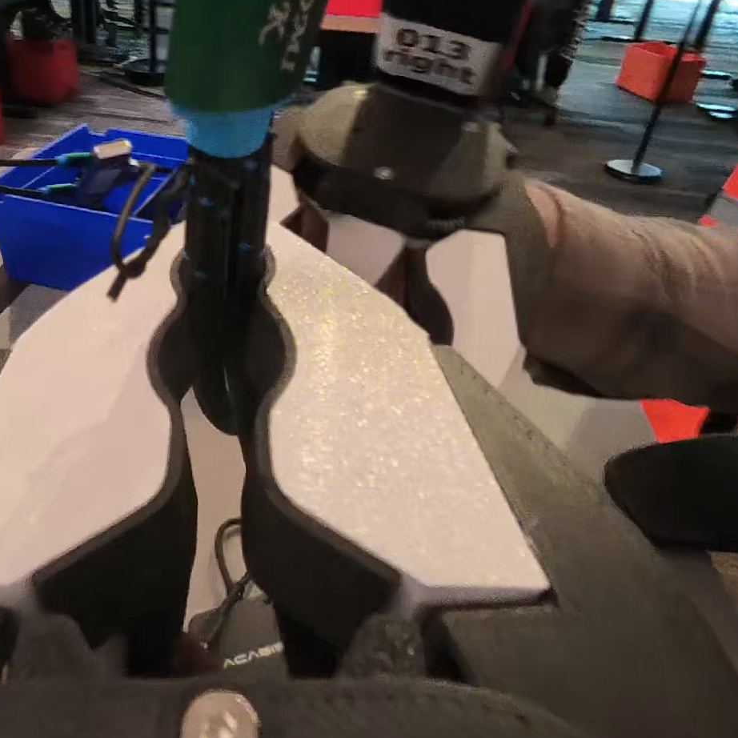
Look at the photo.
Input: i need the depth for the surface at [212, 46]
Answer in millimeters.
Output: approximately 68 mm
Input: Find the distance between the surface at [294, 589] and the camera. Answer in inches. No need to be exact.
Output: approximately 3 in
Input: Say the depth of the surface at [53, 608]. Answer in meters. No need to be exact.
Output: approximately 0.06 m
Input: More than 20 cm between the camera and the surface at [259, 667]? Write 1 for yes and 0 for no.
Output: 1
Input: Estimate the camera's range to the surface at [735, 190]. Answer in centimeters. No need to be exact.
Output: approximately 144 cm
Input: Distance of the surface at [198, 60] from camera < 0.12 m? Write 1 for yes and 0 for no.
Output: 1
